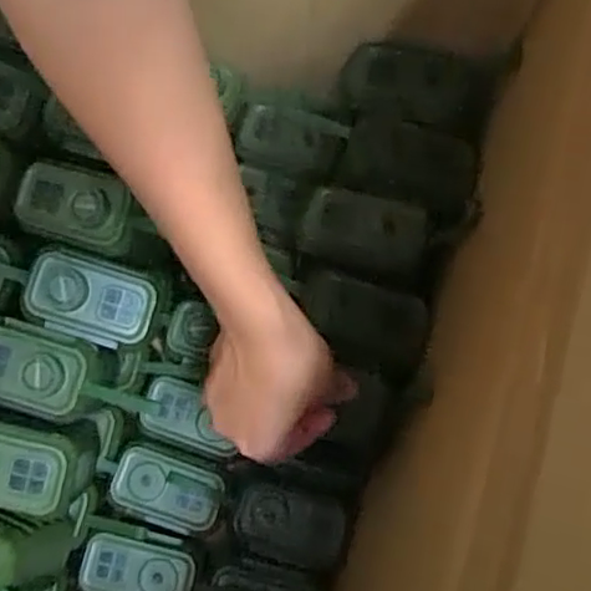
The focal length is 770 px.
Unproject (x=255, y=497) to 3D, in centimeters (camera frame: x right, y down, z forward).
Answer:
(-2.9, 14.8, 55.8)

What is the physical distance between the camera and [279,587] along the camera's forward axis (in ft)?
1.763

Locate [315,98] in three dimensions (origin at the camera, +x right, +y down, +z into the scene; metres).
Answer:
(0.017, -0.165, 0.651)

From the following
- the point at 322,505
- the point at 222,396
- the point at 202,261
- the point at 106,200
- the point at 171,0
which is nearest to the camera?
the point at 171,0

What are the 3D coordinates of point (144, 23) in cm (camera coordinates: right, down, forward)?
(-5.5, -9.9, 28.2)

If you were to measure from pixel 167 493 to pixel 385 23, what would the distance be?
36.8 centimetres

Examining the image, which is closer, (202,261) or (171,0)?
(171,0)

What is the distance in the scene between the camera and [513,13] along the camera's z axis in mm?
479

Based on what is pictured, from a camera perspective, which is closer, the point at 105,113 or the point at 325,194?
the point at 105,113

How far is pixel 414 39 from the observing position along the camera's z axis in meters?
0.532

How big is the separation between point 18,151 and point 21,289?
93 millimetres

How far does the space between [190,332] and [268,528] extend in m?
0.157

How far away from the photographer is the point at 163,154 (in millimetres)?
305

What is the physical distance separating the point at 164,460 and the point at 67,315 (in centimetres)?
14.1

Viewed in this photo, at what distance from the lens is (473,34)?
1.656 feet

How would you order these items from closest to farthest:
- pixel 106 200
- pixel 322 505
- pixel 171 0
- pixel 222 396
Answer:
pixel 171 0 < pixel 222 396 < pixel 106 200 < pixel 322 505

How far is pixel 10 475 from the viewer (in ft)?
1.512

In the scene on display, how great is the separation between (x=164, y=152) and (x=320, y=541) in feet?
1.112

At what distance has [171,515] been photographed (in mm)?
558

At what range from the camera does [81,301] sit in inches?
19.21

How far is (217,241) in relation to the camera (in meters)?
0.343

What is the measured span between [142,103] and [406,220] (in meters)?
0.259

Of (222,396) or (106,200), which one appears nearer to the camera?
(222,396)
